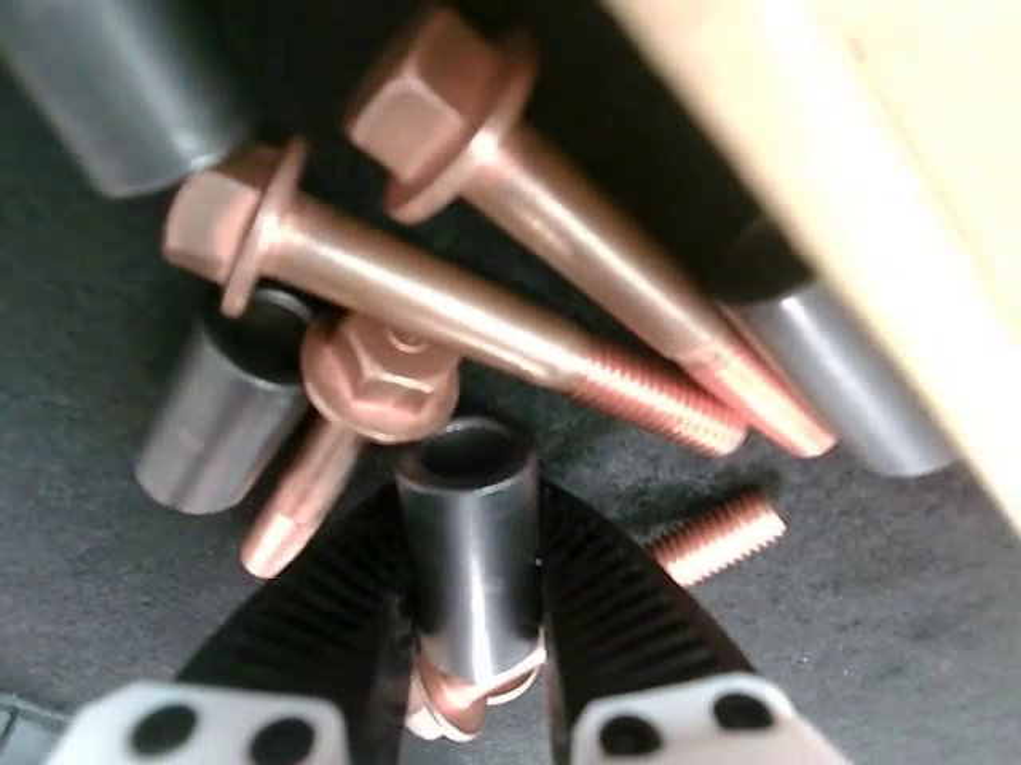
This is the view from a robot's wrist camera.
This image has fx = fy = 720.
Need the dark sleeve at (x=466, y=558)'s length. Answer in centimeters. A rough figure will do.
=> 4 centimeters
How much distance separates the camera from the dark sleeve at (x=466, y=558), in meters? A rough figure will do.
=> 0.10 meters
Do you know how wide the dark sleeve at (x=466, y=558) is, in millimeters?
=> 19 millimeters
